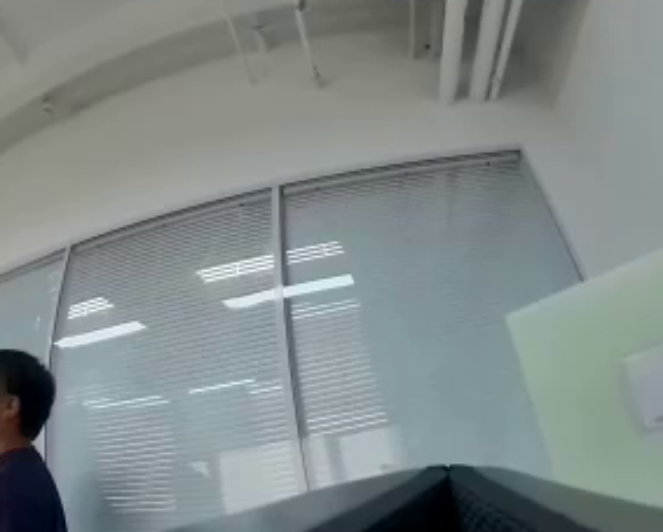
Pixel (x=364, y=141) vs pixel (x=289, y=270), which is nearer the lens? pixel (x=289, y=270)
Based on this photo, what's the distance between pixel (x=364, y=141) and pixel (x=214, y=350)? about 111 cm
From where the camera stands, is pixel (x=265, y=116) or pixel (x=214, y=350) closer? pixel (x=214, y=350)
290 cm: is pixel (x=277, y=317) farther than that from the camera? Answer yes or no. no
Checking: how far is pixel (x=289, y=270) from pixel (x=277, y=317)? about 20 cm
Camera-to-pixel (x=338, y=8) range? about 211 cm
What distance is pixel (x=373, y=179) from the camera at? about 158 cm
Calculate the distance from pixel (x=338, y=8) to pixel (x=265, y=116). about 93 cm
